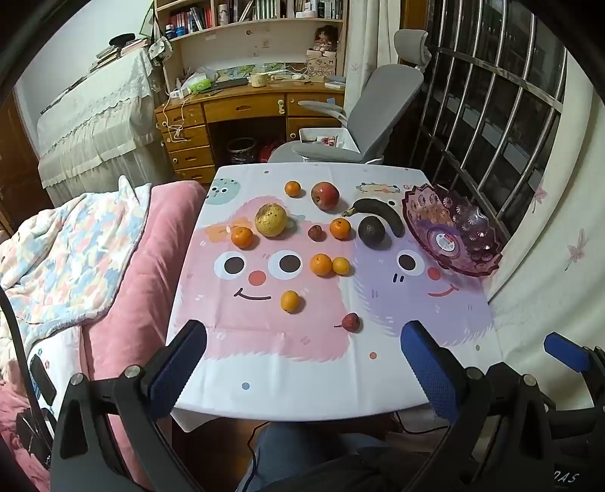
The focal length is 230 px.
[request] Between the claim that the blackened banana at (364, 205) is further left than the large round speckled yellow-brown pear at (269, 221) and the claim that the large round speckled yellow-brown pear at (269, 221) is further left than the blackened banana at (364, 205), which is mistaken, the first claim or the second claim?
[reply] the first claim
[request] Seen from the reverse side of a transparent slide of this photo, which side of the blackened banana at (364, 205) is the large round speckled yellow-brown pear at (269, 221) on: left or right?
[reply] right
